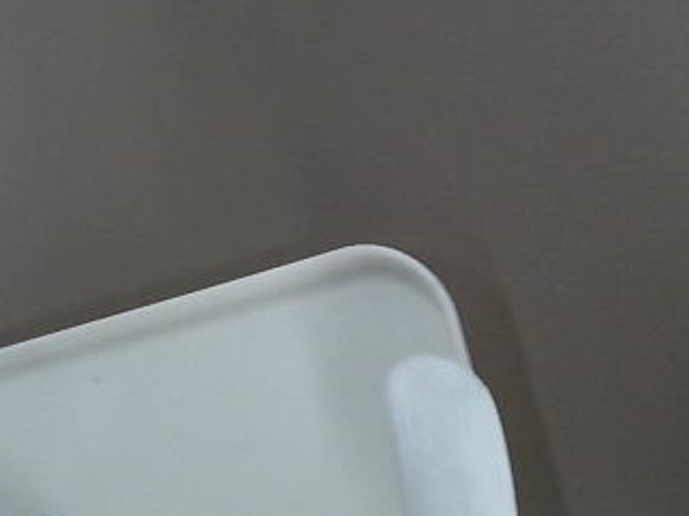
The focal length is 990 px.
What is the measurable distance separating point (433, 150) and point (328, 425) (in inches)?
4.31

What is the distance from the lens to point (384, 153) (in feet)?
1.21

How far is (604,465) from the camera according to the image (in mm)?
337

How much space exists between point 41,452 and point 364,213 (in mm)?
172

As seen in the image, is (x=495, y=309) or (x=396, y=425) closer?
(x=396, y=425)

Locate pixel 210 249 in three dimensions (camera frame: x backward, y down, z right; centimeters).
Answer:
(-39.4, -0.3, -5.3)

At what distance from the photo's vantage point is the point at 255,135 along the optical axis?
1.273ft

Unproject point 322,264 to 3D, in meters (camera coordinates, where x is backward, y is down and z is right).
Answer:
(-0.371, 0.002, -0.008)

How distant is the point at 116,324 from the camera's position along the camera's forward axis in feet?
1.33

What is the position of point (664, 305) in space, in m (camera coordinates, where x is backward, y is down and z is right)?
(-0.331, 0.016, 0.108)

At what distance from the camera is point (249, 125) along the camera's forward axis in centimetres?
38.9

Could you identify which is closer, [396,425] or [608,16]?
[396,425]

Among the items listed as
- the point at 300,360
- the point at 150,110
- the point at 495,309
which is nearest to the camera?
the point at 495,309

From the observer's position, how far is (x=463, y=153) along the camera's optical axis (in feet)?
1.17

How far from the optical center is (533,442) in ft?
1.14

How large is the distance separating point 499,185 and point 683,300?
75 millimetres

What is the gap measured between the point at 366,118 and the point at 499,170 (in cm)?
5.5

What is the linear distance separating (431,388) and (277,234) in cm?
23.6

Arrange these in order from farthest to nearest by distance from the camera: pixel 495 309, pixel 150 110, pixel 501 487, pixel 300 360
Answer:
pixel 150 110
pixel 300 360
pixel 495 309
pixel 501 487

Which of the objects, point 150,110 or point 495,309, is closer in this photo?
point 495,309

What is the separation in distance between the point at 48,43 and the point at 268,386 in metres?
0.18

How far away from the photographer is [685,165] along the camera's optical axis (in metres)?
0.33

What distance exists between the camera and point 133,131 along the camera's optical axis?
1.341 feet
